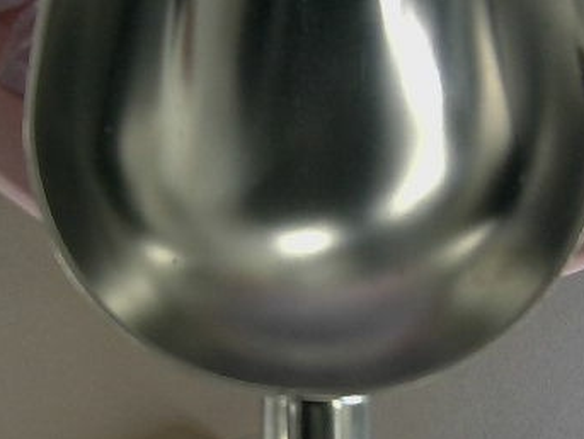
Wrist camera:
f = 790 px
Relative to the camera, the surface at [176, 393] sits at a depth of 306 millimeters.
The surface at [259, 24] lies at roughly 108 millimeters from the camera.
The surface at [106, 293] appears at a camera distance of 123 millimeters.
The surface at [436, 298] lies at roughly 121 millimeters from the camera.
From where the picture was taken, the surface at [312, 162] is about 113 millimeters away.
